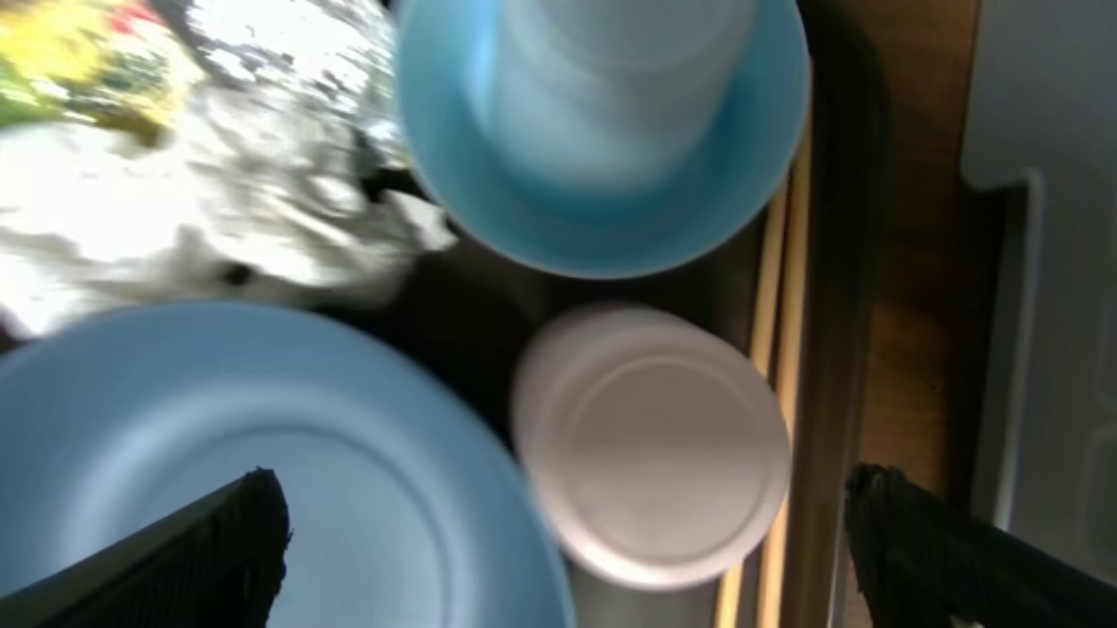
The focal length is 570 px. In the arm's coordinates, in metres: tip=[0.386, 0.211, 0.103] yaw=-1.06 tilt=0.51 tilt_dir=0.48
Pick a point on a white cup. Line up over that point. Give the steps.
White cup: pixel (650, 435)
Spot straight below the gripper: (551, 486)
Error right in the picture ~ 0.021 m
Error up in the picture ~ 0.010 m
Picture right, in the arm's axes = (cos(yaw), sin(yaw)) = (cos(-1.06), sin(-1.06)) = (0.489, -0.872)
Picture up, in the arm's axes = (-sin(yaw), cos(yaw)) = (0.872, 0.489)
Move = error right * picture right + error up * picture up = 0.021 * (0.489, -0.872) + 0.010 * (0.872, 0.489) = (0.019, -0.013) m
Target = tip + move = (0.386, 0.211) + (0.019, -0.013) = (0.405, 0.198) m
Length of the move = sqrt(0.019**2 + (-0.013)**2) = 0.023 m
Lined up before moving (within 0.02 m)? 0.023 >= 0.02, so no
